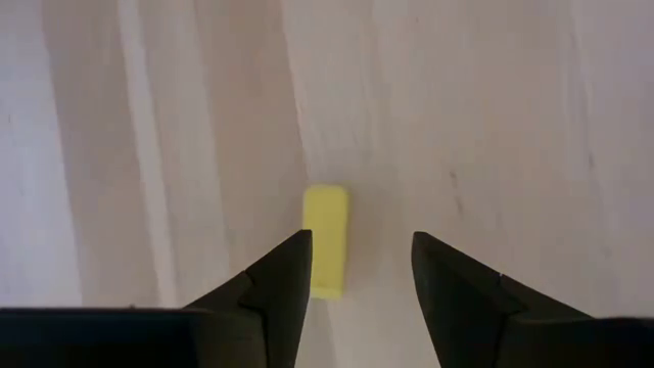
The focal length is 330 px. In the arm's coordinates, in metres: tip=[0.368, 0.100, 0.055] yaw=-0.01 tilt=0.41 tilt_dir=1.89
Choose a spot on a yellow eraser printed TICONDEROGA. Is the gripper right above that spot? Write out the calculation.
Yellow eraser printed TICONDEROGA: pixel (325, 197)
Spot straight below the gripper: (366, 229)
Error right in the picture ~ -0.019 m
Error up in the picture ~ 0.016 m
Picture right, in the arm's axes = (cos(yaw), sin(yaw)) = (cos(-0.01), sin(-0.01)) = (1.000, -0.010)
Picture up, in the arm's axes = (-sin(yaw), cos(yaw)) = (0.010, 1.000)
Move = error right * picture right + error up * picture up = -0.019 * (1.000, -0.010) + 0.016 * (0.010, 1.000) = (-0.019, 0.016) m
Goal = tip + move = (0.368, 0.100) + (-0.019, 0.016) = (0.349, 0.116) m
Length of the move = sqrt((-0.019)**2 + 0.016**2) = 0.025 m
Lined up (within 0.02 m)? 0.025 >= 0.02, so no
